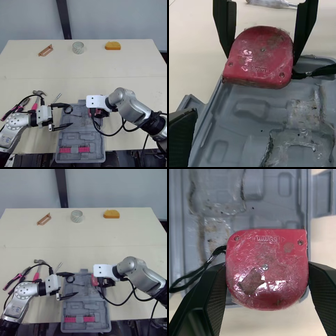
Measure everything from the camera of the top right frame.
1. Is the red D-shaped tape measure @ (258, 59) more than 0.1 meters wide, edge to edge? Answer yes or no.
No.
